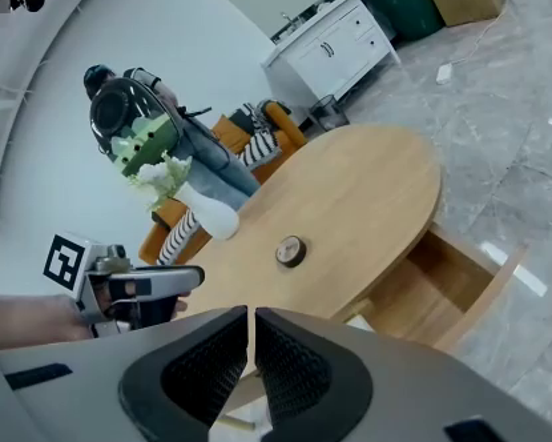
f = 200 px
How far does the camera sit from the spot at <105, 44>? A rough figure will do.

105 cm

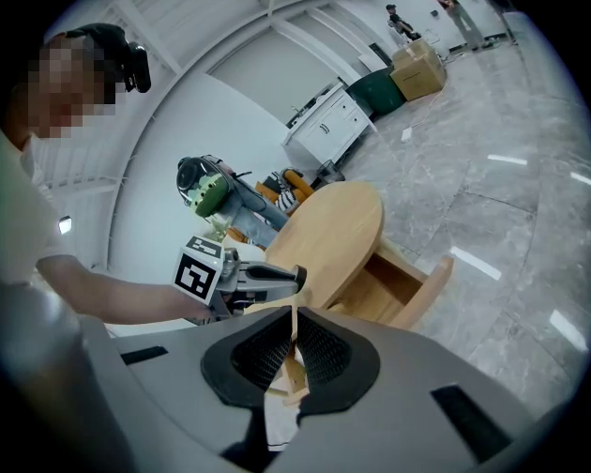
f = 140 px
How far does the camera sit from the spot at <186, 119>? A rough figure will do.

130 cm

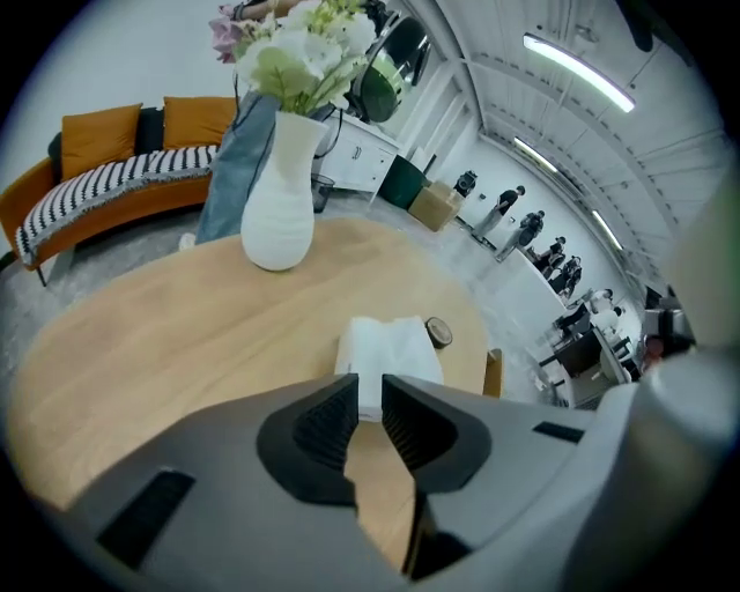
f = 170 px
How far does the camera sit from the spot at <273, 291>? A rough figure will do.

22 cm

